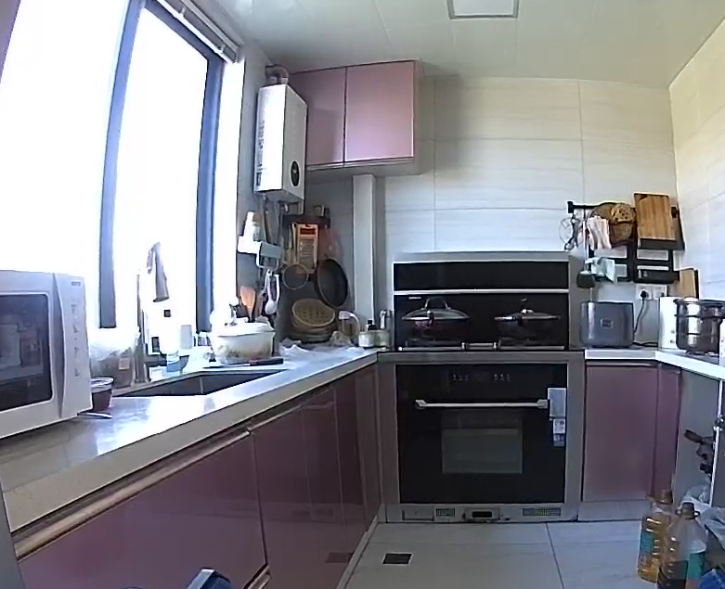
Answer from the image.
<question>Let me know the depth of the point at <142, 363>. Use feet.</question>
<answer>5.2</answer>
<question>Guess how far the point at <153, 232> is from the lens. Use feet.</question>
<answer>6.9</answer>
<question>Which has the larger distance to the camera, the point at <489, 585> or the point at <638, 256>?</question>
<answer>point at <638, 256></answer>
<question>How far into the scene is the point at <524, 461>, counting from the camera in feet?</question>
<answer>7.8</answer>
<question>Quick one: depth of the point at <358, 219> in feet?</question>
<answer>10.1</answer>
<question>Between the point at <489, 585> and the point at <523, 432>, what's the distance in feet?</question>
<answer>2.5</answer>
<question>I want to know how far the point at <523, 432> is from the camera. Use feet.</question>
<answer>7.8</answer>
